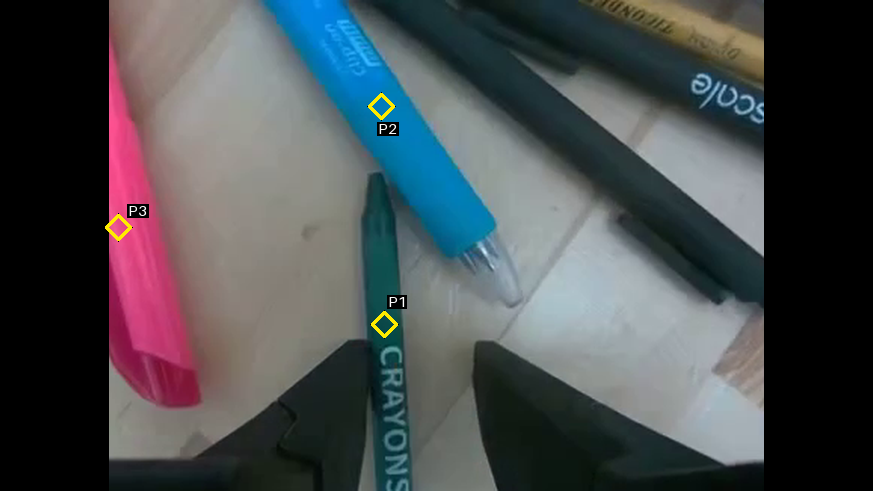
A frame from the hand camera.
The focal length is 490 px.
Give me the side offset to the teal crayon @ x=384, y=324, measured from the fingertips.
left 0.8 cm
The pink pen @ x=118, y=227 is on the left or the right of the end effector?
left
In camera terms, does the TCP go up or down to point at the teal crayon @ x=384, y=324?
up
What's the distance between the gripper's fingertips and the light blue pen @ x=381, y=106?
about 5.4 cm
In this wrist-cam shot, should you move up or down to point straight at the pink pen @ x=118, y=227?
up
